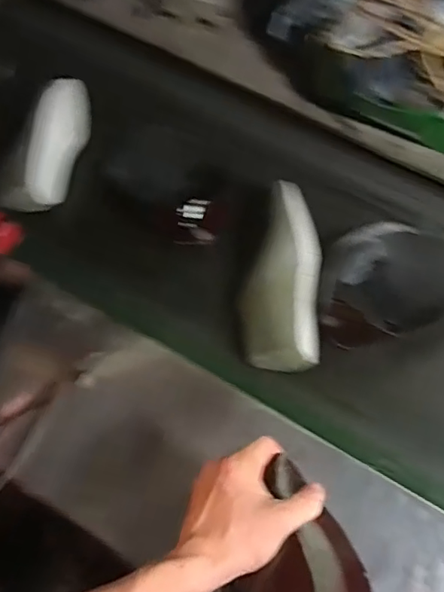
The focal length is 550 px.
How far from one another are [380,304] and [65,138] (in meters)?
0.541

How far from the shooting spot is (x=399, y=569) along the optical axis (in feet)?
1.877

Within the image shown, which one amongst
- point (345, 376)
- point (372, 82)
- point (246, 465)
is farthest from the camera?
point (372, 82)

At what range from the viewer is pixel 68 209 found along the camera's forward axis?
2.942 feet

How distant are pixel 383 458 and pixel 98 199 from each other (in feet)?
1.912

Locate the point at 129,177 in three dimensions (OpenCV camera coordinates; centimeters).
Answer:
(-13.7, -18.4, 93.2)

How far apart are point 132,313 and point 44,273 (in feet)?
0.457

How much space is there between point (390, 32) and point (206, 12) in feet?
1.570

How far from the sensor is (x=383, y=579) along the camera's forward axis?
0.572 metres

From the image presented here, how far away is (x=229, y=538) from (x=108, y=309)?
21.24 inches

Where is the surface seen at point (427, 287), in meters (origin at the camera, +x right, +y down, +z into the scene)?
(0.293, -0.009, 0.743)

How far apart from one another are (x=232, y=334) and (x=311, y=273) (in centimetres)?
13.5

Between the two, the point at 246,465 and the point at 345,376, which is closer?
the point at 246,465

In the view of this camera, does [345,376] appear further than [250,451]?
Yes

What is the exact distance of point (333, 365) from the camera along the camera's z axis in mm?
727

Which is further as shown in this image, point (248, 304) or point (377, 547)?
point (248, 304)

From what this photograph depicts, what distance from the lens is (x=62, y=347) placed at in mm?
755

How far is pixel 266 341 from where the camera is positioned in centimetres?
69.3

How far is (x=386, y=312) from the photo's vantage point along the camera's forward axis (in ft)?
2.391

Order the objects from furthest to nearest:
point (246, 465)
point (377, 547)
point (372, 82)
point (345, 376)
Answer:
point (372, 82) > point (345, 376) > point (377, 547) > point (246, 465)

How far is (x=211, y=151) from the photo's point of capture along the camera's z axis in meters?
0.964

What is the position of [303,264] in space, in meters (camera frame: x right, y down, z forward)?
(0.117, -0.038, 0.735)

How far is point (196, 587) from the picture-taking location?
0.391 m
